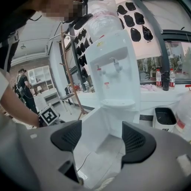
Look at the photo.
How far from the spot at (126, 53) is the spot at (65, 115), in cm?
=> roughly 166.2 cm
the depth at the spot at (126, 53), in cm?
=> Looks like 21.0 cm.
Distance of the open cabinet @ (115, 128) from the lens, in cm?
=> It's about 51.2 cm away.
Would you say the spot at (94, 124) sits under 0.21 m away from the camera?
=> no
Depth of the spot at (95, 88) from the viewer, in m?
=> About 0.406 m from the camera.
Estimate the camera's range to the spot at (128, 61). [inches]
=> Depth: 8.9 in.
